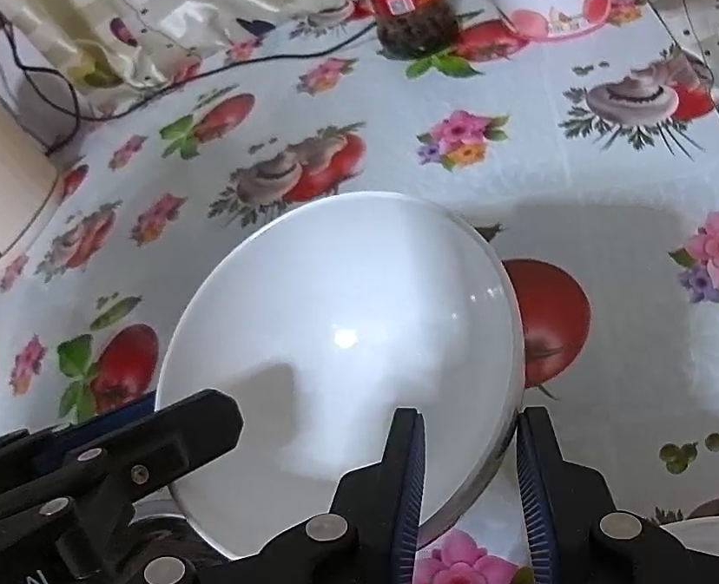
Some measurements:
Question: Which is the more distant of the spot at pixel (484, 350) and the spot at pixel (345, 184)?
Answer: spot at pixel (345, 184)

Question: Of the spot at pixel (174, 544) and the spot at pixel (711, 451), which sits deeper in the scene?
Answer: spot at pixel (174, 544)

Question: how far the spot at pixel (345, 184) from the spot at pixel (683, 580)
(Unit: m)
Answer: 0.295

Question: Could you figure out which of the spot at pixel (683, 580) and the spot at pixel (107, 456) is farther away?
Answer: spot at pixel (107, 456)

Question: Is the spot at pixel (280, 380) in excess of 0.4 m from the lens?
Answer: No.

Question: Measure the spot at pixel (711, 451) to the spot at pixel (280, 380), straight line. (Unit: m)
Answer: 0.156

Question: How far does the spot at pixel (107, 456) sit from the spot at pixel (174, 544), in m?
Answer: 0.114

